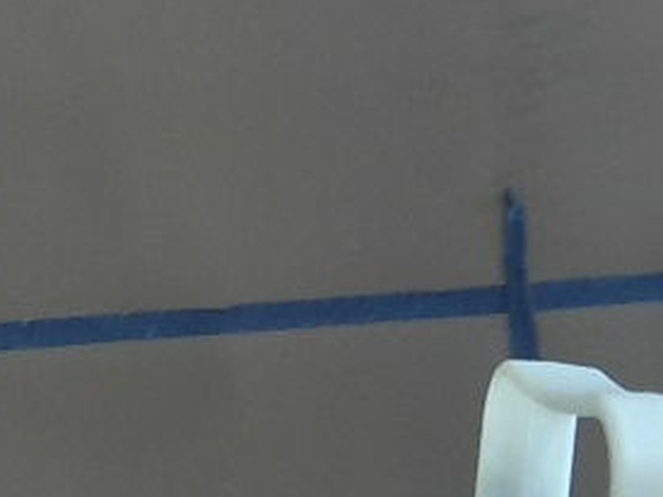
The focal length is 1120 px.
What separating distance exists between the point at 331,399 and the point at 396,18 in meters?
0.132

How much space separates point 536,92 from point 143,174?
0.136 metres

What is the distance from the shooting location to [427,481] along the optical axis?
0.371 meters

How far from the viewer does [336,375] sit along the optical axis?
1.228 feet

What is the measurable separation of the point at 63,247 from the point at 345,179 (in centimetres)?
9.8

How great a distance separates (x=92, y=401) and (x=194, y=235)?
0.215 ft

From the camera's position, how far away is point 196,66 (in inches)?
15.15

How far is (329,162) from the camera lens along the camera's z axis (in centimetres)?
38.3

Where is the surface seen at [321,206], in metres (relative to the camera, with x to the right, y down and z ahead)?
(-0.003, -0.014, 0.381)

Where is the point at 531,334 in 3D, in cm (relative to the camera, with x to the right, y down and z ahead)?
(6.7, 2.9, 37.9)

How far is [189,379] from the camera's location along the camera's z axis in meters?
0.372

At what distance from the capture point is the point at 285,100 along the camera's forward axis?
1.262ft

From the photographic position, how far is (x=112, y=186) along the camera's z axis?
0.379m

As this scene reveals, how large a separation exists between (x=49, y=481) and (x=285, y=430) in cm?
8.1

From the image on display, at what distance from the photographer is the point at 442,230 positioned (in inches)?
15.02

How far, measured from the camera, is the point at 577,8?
1.287 feet

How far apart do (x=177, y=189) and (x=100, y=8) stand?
0.068 metres

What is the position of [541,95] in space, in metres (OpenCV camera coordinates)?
(0.071, -0.052, 0.388)
